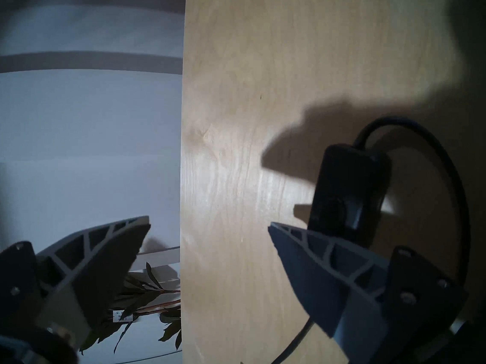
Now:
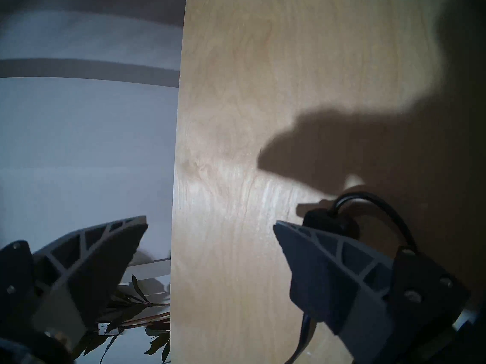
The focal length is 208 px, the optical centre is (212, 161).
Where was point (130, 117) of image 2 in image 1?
[139, 106]
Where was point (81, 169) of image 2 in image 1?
[93, 159]
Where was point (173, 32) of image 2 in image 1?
[178, 19]
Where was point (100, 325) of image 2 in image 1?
[115, 312]
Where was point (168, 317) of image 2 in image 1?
[180, 304]
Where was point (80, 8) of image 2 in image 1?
[85, 1]
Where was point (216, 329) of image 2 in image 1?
[224, 301]
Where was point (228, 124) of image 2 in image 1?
[230, 82]
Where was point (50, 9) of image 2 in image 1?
[56, 4]
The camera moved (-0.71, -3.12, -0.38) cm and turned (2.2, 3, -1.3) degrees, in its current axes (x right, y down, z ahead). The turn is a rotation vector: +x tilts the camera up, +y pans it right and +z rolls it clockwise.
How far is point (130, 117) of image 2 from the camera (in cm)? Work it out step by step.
Same point in image 1: (139, 106)
Lens distortion: small
With the camera's turn undone = (139, 106) rotated by (-2.2, -3, 1.3) degrees = (129, 112)
Disparity in y = 112 - 117 = -5 px, too small to triangulate
Estimated depth ≈ 120.6 cm
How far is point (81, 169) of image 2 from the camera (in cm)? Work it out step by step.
Same point in image 1: (93, 159)
Lens distortion: too large to triangulate
Estimated depth ≈ 126.4 cm
